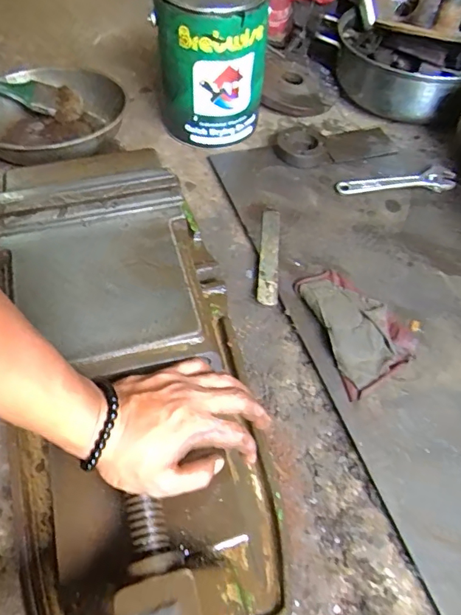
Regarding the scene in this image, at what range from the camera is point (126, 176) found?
21.30 inches

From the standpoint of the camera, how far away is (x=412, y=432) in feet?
1.653

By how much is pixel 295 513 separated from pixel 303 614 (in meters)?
0.086

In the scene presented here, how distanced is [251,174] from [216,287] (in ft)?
0.839

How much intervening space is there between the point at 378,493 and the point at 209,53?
24.04 inches

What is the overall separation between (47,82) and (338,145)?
51.8cm

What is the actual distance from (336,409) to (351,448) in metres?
0.045

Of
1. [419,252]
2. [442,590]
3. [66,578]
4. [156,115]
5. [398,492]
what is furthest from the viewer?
[156,115]

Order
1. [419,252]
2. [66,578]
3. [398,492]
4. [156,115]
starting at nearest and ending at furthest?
[66,578], [398,492], [419,252], [156,115]

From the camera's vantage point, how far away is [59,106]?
816 millimetres

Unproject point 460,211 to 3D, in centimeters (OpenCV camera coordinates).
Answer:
(35.7, -14.8, 72.2)

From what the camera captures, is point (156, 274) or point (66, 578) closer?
point (66, 578)

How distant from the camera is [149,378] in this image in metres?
0.383

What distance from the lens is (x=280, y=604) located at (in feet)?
1.280

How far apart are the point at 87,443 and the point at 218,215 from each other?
45.3 centimetres

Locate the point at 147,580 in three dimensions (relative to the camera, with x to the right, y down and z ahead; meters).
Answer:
(-0.056, 0.184, 0.308)

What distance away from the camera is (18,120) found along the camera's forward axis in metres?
0.832

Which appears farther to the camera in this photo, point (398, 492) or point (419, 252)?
point (419, 252)

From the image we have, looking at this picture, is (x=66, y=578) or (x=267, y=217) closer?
(x=66, y=578)

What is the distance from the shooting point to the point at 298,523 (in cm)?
45.2

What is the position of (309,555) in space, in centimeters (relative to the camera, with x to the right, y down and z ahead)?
(7.6, 23.9, 43.6)

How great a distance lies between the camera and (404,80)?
78.5 centimetres

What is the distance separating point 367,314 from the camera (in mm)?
574
